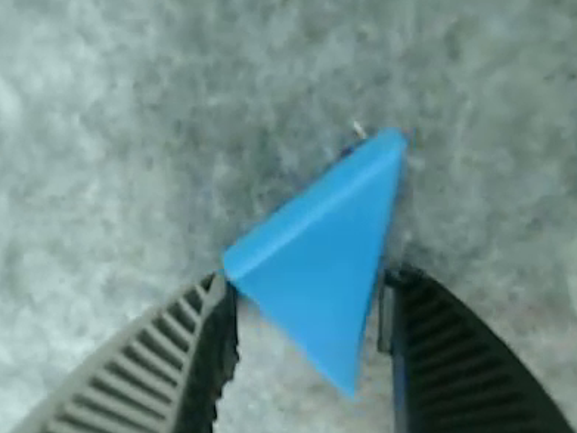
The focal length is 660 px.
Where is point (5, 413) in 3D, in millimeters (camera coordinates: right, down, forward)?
(-55, 38, 133)

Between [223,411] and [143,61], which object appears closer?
[143,61]

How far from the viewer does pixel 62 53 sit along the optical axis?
0.099 metres

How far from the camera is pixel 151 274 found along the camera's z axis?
4.65 inches

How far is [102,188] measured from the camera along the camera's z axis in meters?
0.110

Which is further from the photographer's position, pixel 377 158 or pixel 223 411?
pixel 223 411

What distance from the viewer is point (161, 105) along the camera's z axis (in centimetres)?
10.4

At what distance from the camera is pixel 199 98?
0.103 meters

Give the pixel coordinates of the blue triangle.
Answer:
(322, 250)

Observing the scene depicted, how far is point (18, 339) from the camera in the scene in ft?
0.406

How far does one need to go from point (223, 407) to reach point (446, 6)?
0.086m

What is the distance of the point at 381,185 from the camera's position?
10.2cm

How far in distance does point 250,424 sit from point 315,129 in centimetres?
6.5

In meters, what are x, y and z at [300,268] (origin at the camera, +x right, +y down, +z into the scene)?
(0.002, 0.008, 0.110)

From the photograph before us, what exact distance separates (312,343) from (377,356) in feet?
0.059

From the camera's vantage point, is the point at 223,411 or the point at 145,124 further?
the point at 223,411

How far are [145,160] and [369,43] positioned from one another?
0.040 meters

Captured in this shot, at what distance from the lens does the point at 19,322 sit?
4.81 inches
